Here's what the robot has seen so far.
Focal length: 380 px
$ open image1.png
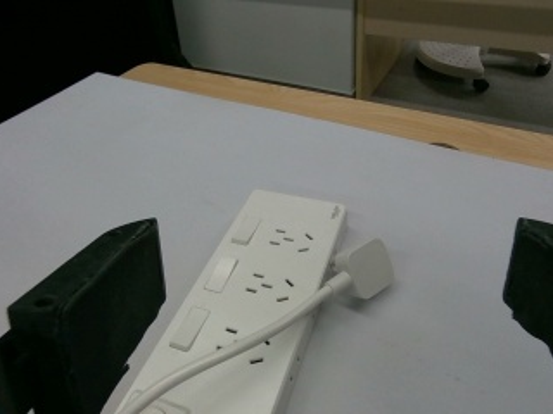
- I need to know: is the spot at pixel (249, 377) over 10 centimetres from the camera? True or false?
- True.
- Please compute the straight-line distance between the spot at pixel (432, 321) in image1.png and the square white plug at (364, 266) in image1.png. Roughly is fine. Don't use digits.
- Six centimetres.
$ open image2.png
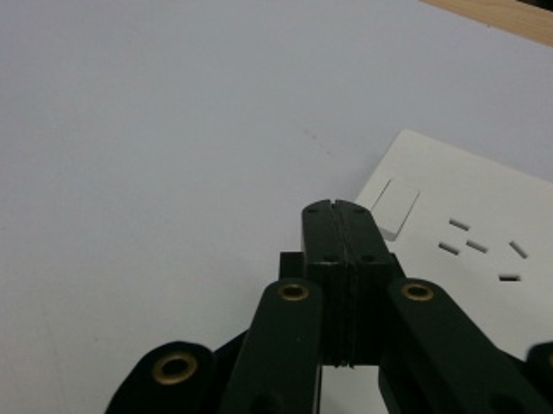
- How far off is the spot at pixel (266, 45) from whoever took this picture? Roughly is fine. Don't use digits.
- Twenty-seven centimetres.
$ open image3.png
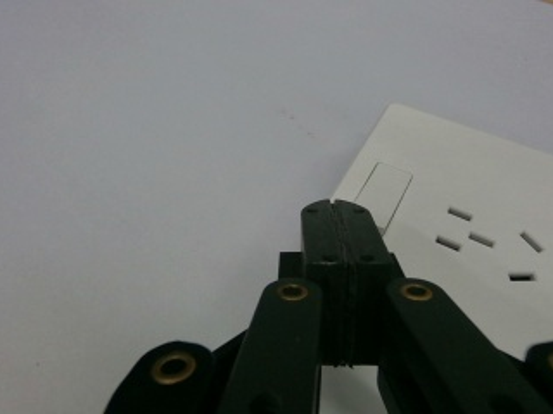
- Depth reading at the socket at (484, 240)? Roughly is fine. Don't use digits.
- Twelve centimetres.
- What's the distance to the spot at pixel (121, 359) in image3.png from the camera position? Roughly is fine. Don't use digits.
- Thirteen centimetres.
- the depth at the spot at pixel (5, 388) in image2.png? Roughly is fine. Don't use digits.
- Fifteen centimetres.
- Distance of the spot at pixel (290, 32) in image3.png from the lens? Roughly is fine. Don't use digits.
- Twenty-three centimetres.
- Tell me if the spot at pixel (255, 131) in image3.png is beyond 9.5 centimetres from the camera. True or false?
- True.
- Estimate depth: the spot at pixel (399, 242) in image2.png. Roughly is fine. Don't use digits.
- Fourteen centimetres.
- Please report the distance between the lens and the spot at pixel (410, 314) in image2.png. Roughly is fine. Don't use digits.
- Six centimetres.
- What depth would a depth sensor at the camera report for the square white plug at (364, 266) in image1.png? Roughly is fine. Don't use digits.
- Twenty-five centimetres.
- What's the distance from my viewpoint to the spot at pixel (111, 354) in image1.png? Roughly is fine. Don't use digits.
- Seven centimetres.
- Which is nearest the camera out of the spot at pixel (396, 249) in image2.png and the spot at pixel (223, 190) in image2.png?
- The spot at pixel (396, 249) in image2.png.
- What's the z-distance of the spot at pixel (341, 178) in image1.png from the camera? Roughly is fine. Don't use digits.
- Thirty-seven centimetres.
